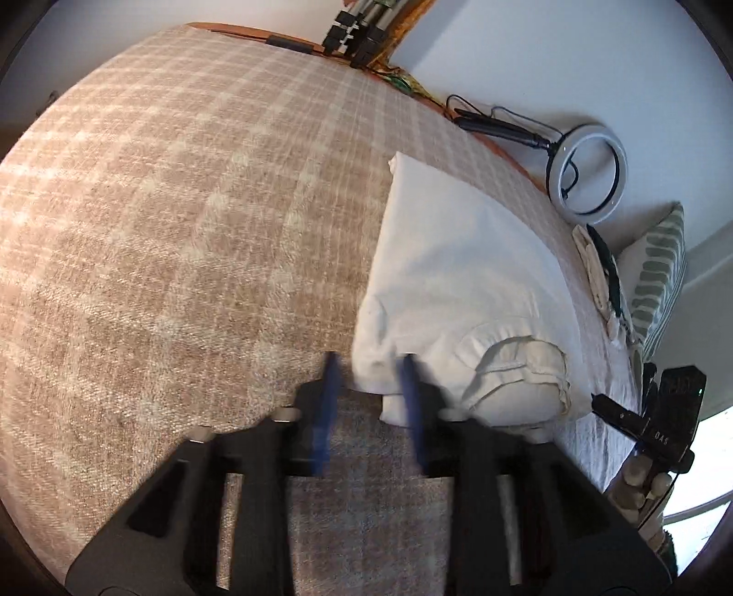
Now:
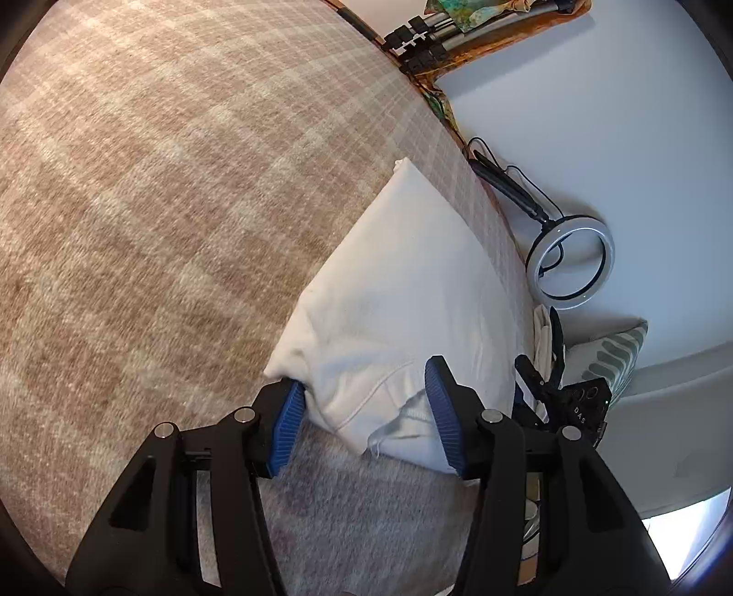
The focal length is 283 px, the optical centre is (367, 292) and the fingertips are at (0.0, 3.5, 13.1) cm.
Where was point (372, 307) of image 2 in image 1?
[419, 303]
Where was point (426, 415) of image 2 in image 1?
[507, 365]
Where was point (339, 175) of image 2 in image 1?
[346, 203]
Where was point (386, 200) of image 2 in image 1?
[396, 203]
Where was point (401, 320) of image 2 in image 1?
[449, 301]
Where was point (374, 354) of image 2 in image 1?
[438, 336]
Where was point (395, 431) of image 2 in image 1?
[479, 388]
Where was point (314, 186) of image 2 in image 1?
[328, 225]
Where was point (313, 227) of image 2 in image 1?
[343, 262]
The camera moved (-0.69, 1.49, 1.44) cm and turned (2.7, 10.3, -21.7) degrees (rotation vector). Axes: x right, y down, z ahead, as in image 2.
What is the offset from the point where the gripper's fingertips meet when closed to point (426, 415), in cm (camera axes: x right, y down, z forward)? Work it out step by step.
Match in image 1: (507, 365)
Lens distortion: too large to triangulate
Estimated depth: about 15.9 cm
Right of the camera: about 3.6 cm
Down from the camera: about 7.5 cm
From the fingertips = (right, down, depth) - fingertips = (3.6, 7.5, 15.9) - (0.0, 3.5, 13.1) = (3.6, 4.0, 2.8) cm
Would the fingertips close on that exact spot? no
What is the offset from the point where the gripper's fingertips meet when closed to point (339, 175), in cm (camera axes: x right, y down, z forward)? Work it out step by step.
Match in image 1: (346, 203)
Lens distortion: too large to triangulate
Estimated depth: about 16.0 cm
Right of the camera: about -1.7 cm
Down from the camera: about -7.0 cm
From the fingertips = (right, down, depth) - fingertips = (-1.7, -7.0, 16.0) - (0.0, 3.5, 13.1) = (-1.7, -10.5, 2.9) cm
Would the fingertips close on that exact spot? no
